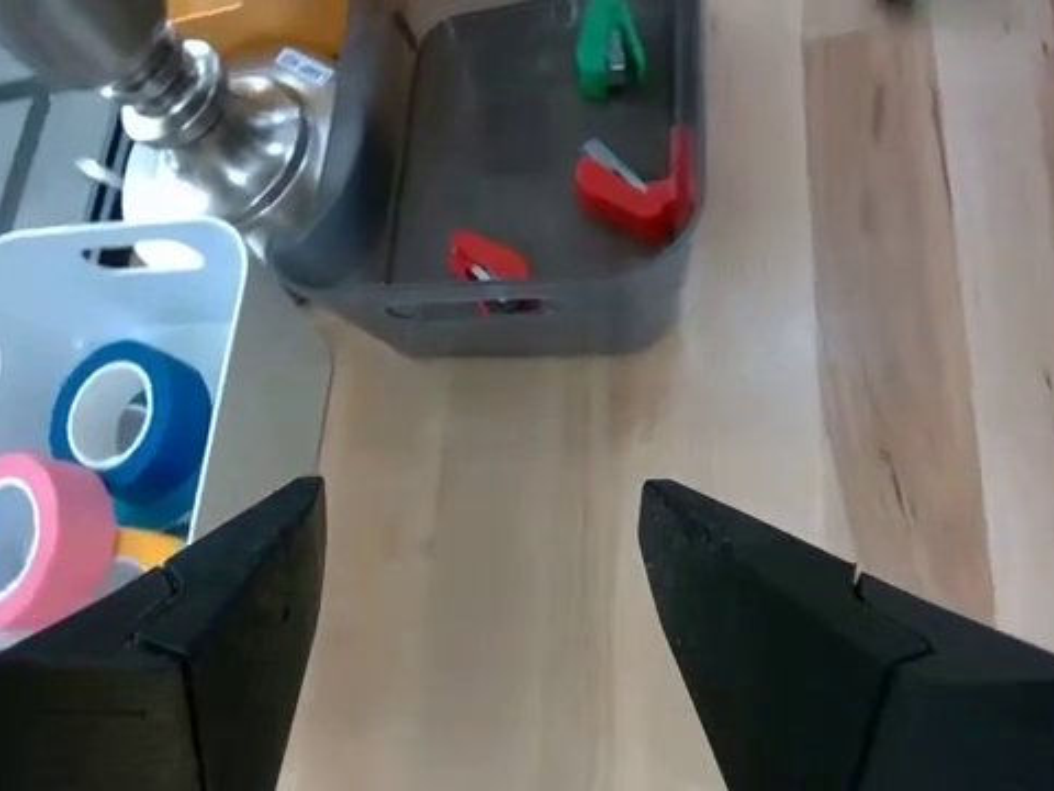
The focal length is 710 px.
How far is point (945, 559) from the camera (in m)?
0.216
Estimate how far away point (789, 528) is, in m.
0.234
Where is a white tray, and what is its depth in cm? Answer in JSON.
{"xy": [60, 306], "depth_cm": 31.2}
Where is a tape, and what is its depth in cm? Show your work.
Position in the image: (31, 541)
Endpoints: (9, 629), (52, 460)
Apparent size = sqrt((52 - 9)**2 + (629 - 460)**2) = 174 px
True size ~ 5.7 cm
Distance = focal length * true size / apparent size = 710 * 5.7 / 174 = 23.3 cm
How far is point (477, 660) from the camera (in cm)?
25.5
